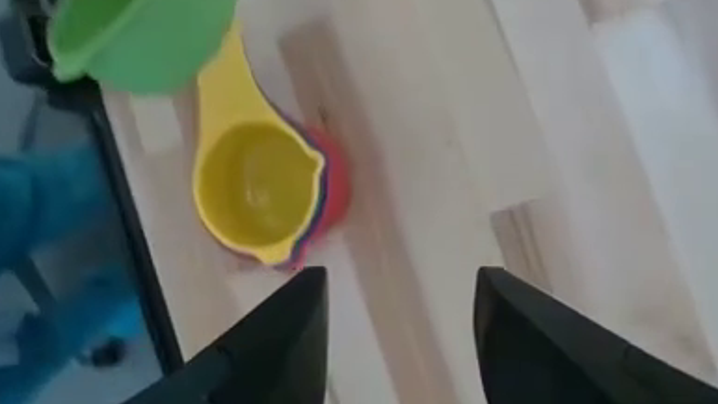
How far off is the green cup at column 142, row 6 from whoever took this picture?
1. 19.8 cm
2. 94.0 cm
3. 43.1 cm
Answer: 1. 19.8 cm
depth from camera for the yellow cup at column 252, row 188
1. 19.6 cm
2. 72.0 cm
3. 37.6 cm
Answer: 3. 37.6 cm
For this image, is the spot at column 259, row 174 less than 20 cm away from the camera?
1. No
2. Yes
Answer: 1. No
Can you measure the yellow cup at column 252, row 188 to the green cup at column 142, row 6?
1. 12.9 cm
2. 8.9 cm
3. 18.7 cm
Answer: 3. 18.7 cm
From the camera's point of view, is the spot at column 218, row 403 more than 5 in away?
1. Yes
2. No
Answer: 2. No
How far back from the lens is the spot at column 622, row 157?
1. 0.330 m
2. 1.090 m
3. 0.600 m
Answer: 1. 0.330 m
